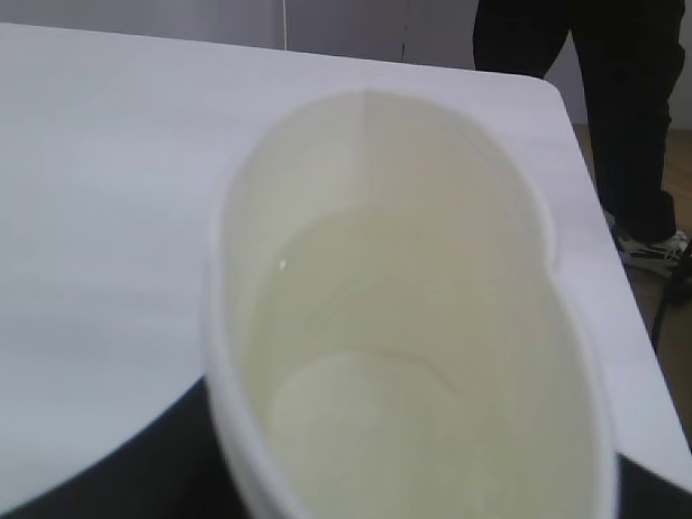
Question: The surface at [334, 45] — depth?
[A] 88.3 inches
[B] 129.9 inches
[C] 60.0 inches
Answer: [C]

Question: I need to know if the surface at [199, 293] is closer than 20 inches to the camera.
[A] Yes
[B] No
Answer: [A]

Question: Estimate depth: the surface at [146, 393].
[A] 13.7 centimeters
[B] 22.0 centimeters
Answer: [B]

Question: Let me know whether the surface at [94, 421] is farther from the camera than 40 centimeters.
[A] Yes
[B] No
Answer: [B]

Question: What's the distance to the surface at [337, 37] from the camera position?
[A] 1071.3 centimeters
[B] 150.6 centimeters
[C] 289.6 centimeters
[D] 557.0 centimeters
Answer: [B]

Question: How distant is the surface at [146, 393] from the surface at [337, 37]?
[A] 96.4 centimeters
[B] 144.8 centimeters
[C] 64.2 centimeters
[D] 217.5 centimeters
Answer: [B]

